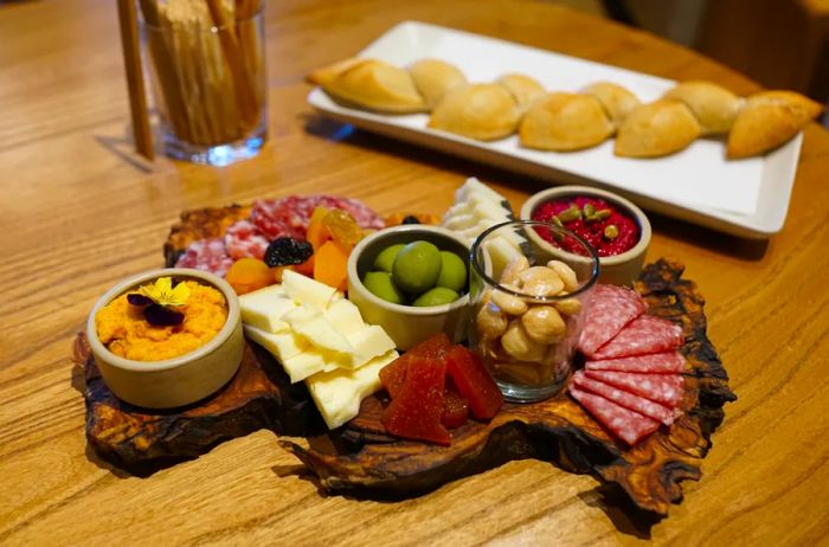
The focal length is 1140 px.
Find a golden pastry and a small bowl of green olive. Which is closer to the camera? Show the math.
Golden pastry: pixel (371, 85), depth ≈ 78.0 cm
Small bowl of green olive: pixel (412, 282), depth ≈ 57.7 cm
Compare the depths: 57.7 < 78.0
Closer to the camera: small bowl of green olive
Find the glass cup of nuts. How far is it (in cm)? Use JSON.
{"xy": [528, 306], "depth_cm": 54.0}
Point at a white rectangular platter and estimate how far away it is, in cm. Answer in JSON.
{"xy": [599, 167], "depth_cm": 75.2}
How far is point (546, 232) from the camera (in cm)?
59.6
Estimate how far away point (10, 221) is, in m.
0.715
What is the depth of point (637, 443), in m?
0.557
